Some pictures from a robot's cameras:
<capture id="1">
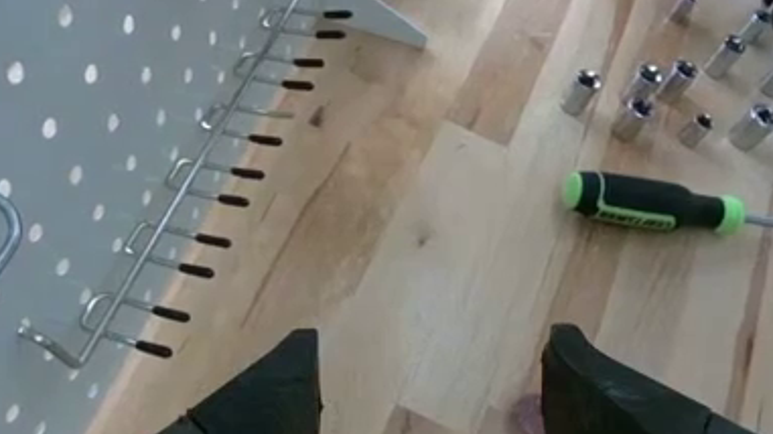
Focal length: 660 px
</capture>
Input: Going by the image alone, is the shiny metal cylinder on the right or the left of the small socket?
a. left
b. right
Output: b
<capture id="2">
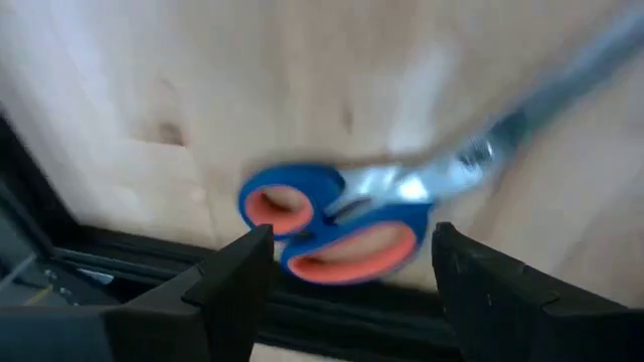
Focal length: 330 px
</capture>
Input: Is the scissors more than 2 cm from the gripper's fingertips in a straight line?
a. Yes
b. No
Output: a
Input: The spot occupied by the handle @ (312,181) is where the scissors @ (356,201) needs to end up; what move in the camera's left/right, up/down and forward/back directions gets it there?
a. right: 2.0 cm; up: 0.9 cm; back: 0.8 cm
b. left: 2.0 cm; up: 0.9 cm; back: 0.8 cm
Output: b
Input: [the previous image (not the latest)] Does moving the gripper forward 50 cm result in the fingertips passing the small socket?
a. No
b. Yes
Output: b
